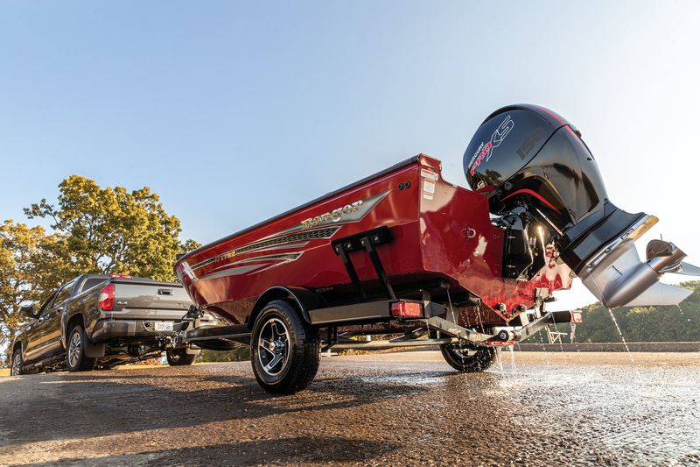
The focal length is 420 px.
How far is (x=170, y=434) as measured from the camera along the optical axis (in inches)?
114

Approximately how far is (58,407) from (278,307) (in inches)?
93.0

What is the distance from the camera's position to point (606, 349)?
441 inches

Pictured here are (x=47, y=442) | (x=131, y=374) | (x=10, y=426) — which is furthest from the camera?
(x=131, y=374)

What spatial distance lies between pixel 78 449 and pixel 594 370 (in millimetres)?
6679

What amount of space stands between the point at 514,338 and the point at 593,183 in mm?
1880

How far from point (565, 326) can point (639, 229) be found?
90.9 inches

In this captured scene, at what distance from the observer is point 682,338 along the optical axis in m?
12.1

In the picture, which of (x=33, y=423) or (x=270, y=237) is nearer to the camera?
(x=33, y=423)

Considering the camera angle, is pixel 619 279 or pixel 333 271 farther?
pixel 333 271

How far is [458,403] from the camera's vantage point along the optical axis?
3.65 m

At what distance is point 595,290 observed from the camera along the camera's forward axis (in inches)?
151

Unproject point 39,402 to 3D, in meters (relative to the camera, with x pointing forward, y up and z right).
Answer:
(4.55, -1.83, -3.35)

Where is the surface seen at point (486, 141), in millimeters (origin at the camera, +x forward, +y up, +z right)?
(4727, 1031, 1537)

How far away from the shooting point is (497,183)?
14.7 ft

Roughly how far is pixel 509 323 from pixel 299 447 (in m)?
3.44

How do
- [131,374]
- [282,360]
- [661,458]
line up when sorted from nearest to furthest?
[661,458]
[282,360]
[131,374]

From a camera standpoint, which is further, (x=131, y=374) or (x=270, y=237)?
(x=131, y=374)

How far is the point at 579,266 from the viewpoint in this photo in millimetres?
3848

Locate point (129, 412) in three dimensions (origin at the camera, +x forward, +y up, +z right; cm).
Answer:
(382, -162, -201)

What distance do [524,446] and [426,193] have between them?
82.2 inches

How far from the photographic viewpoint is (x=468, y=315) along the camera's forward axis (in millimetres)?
4973

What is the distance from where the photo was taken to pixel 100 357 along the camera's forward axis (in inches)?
314
